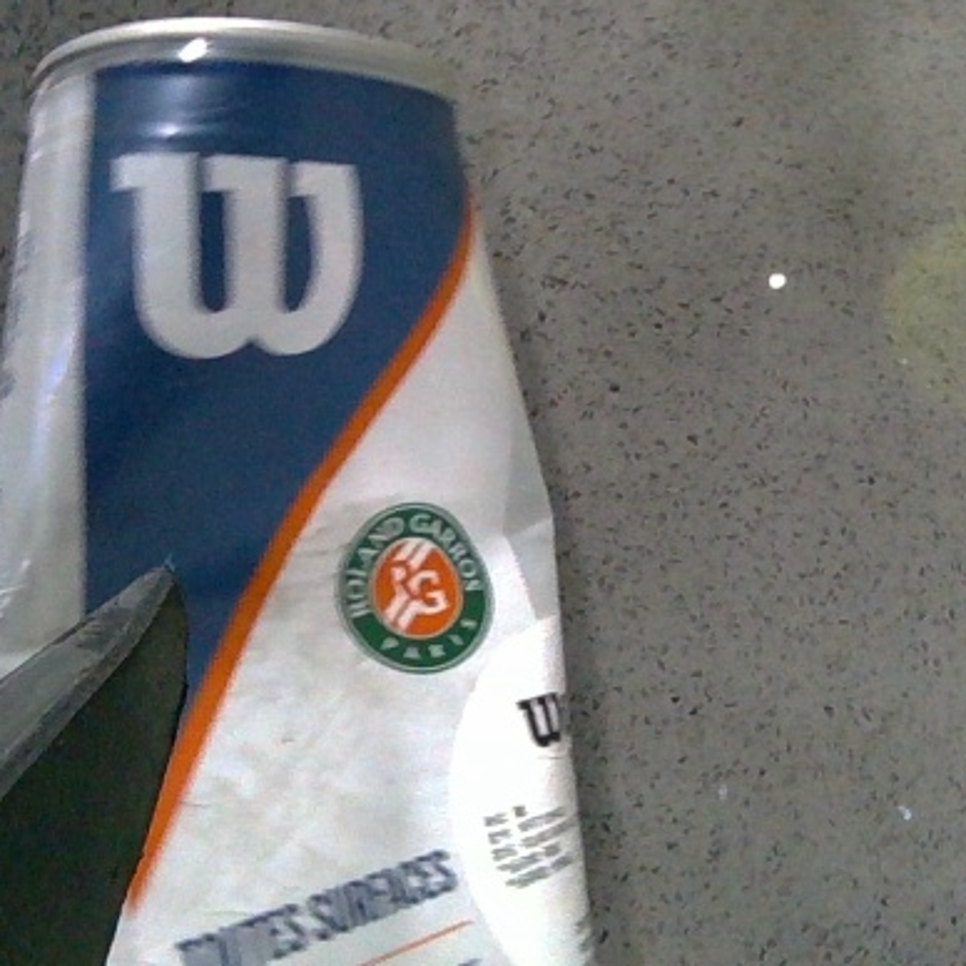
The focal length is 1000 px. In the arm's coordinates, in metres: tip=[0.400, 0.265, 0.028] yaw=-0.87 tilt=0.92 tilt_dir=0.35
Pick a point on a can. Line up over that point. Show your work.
Can: pixel (270, 519)
Going straight down, the gripper lands at: (369, 640)
Gap right in the image ~ -0.019 m
Gap up in the image ~ 0.018 m
Image right, in the arm's axes = (cos(yaw), sin(yaw)) = (cos(-0.87), sin(-0.87)) = (0.645, -0.764)
Image up, in the arm's axes = (-sin(yaw), cos(yaw)) = (0.764, 0.645)
Move = gap right * image right + gap up * image up = -0.019 * (0.645, -0.764) + 0.018 * (0.764, 0.645) = (0.001, 0.026) m
Goal = tip + move = (0.400, 0.265) + (0.001, 0.026) = (0.401, 0.291) m
Length of the move = sqrt(0.001**2 + 0.026**2) = 0.026 m
Lined up before moving (within 0.02 m)? 0.026 >= 0.02, so no
